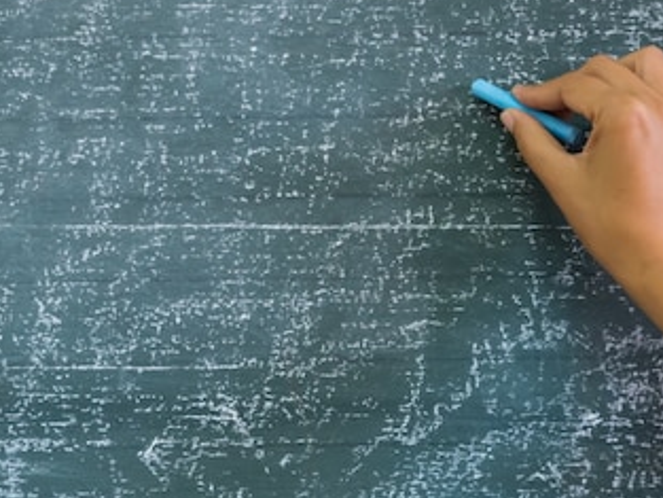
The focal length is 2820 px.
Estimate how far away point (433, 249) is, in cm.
156.4
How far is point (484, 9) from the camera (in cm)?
157.6
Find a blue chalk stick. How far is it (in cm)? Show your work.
Pixel: (541, 117)
Opposite edges: (473, 83), (585, 140)
Apparent size = √((585 - 473)² + (140 - 83)²) = 126 px
Physical size ≈ 6.9 cm
Distance from the camera = focal length × physical size / apparent size = 2820 × 6.9 / 126 = 154.4 cm
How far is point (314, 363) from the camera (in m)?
1.556
